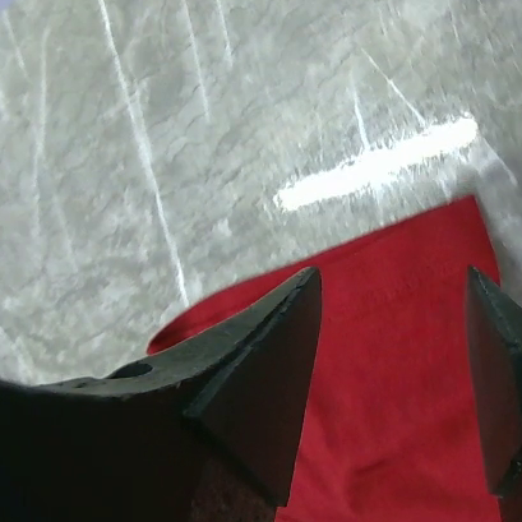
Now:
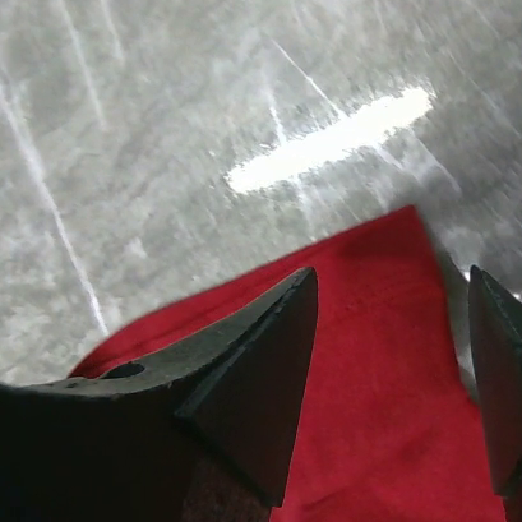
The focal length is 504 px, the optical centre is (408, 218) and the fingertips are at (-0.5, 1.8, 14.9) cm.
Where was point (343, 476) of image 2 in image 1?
[395, 443]
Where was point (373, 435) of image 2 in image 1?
[425, 404]
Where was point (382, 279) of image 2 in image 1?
[441, 261]
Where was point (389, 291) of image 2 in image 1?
[448, 272]
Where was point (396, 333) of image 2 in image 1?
[451, 310]
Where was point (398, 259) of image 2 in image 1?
[457, 243]
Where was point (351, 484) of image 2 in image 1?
[401, 451]
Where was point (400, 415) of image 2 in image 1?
[451, 386]
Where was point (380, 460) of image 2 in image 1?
[431, 428]
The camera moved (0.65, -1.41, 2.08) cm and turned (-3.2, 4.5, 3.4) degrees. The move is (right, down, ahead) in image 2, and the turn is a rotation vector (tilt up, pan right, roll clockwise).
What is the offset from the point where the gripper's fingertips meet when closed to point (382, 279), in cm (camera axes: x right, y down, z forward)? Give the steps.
Same point in image 1: (441, 261)
Lens distortion: small
Corrected for the turn = (441, 261) rotated by (3.2, -4.5, -3.4) degrees = (403, 232)
Disparity in y = 232 - 279 = -47 px
Pixels from centre = 232 - 218 = 14 px
Depth = (focal length * move down - pixels from centre * move ahead) / disparity = (504 * (-1.41) - 14 * 2.08) / (-47) = (-710.64 - 29.12) / (-47) = -739.76 / (-47) = 15.7 cm
Right of the camera = (x - centre x) * depth / focal length = (382 - 408) * 15.7 / 504 = -0.8 cm
Down from the camera = (y - centre y) * depth / focal length = (279 - 218) * 15.7 / 504 = 1.9 cm
Offset = (right, down, depth) - fingertips = (-0.8, 1.9, 15.7) - (-0.5, 1.8, 14.9) = (-0.3, 0.1, 0.8) cm
Would closing now pinch that exact spot? yes
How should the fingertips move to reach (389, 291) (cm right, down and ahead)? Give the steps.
Same point in image 1: (448, 272)
Lens distortion: small
Corrected for the turn = (448, 272) rotated by (3.2, -4.5, -3.4) degrees = (411, 242)
Disparity in y = 242 - 291 = -49 px
Pixels from centre = 242 - 218 = 24 px
Depth = (focal length * move down - pixels from centre * move ahead) / disparity = (504 * (-1.41) - 24 * 2.08) / (-49) = (-710.64 - 49.92) / (-49) = -760.56 / (-49) = 15.5 cm
Right of the camera = (x - centre x) * depth / focal length = (389 - 408) * 15.5 / 504 = -0.6 cm
Down from the camera = (y - centre y) * depth / focal length = (291 - 218) * 15.5 / 504 = 2.2 cm
Offset = (right, down, depth) - fingertips = (-0.6, 2.2, 15.5) - (-0.5, 1.8, 14.9) = (-0.1, 0.4, 0.6) cm
Would closing now pinch that exact spot? yes
